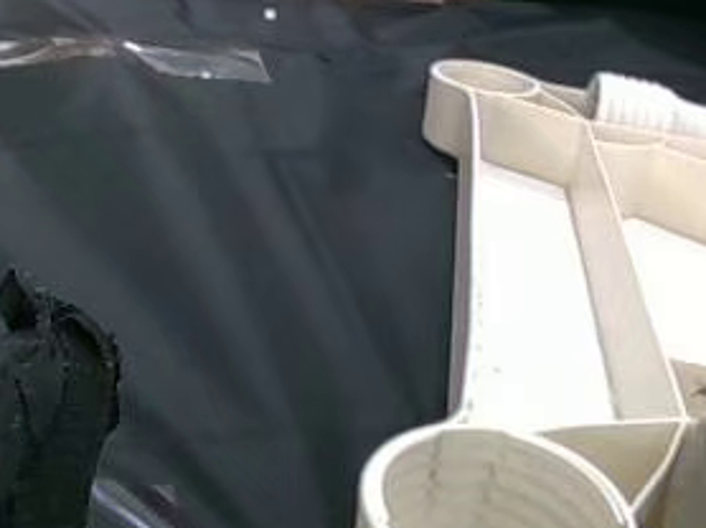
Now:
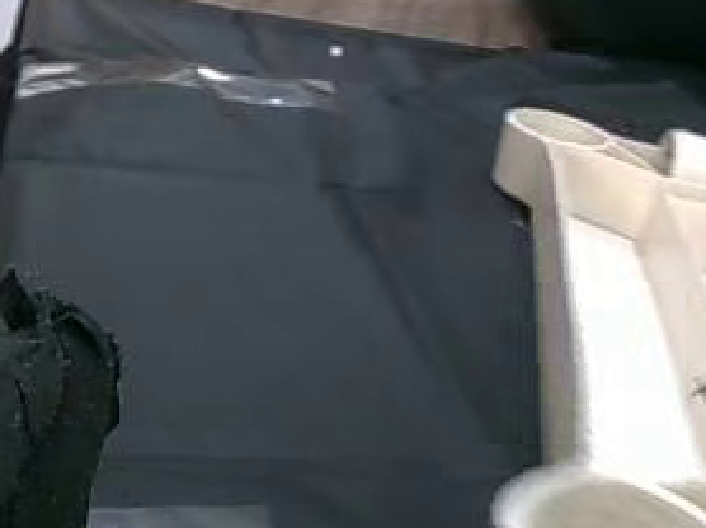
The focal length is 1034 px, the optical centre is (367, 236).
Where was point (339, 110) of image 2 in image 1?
[266, 75]
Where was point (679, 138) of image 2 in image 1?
[604, 80]
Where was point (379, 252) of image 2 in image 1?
[304, 217]
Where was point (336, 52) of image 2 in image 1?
[270, 15]
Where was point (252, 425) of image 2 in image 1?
[163, 402]
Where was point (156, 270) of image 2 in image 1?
[70, 250]
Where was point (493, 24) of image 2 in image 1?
out of view
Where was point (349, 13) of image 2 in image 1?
out of view
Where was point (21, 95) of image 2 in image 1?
out of view
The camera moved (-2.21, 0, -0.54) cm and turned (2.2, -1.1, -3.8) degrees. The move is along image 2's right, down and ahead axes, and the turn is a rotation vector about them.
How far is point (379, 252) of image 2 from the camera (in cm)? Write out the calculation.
Same point in image 1: (304, 217)
Lens distortion: small
Without the rotation = (304, 217) rotated by (-2.2, 1.1, 3.8) degrees = (324, 253)
Parallax in x = 324 - 379 = -55 px
Pixels from centre = 324 - 367 = -43 px
Depth = (focal length · move right - pixels from centre · move ahead) / parallax = (1034 · (-2.21) - (-43) · (-0.54)) / (-55) = (-2285.14 - 23.22) / (-55) = -2308.36 / (-55) = 42.0 cm
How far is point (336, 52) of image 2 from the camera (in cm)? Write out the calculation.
Same point in image 1: (270, 15)
Lens distortion: small
Without the rotation = (270, 15) rotated by (-2.2, 1.1, 3.8) degrees = (304, 51)
Parallax in x = 304 - 336 = -32 px
Pixels from centre = 304 - 367 = -63 px
Depth = (focal length · move right - pixels from centre · move ahead) / parallax = (1034 · (-2.21) - (-63) · (-0.54)) / (-32) = (-2285.14 - 34.02) / (-32) = -2319.16 / (-32) = 72.5 cm
